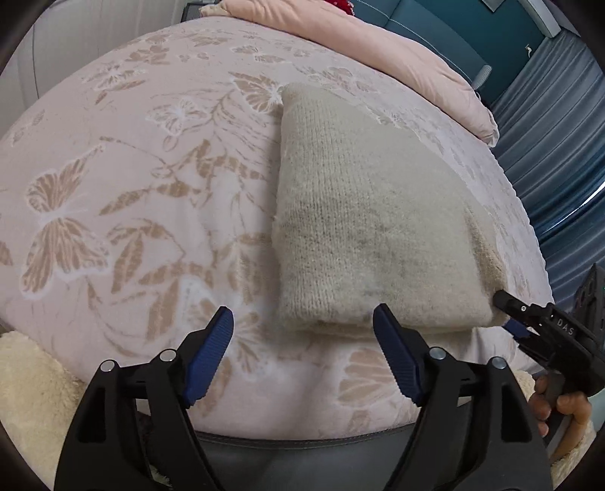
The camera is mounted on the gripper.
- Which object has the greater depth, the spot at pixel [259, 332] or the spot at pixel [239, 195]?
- the spot at pixel [239, 195]
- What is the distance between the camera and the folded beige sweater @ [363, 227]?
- 122 mm
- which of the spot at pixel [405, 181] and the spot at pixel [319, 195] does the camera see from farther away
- the spot at pixel [405, 181]
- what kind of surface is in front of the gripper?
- a bed with a patterned pink sheet
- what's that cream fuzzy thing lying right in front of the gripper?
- it looks like a folded knitted sweater.
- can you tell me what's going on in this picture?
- a black gripper with blue pads is held open near a folded cream knit garment on a bed with butterfly and leaf print bedding, and a hand is holding another gripper at the right.
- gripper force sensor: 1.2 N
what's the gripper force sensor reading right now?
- 1.2 N
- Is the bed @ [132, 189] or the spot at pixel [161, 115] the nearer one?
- the bed @ [132, 189]
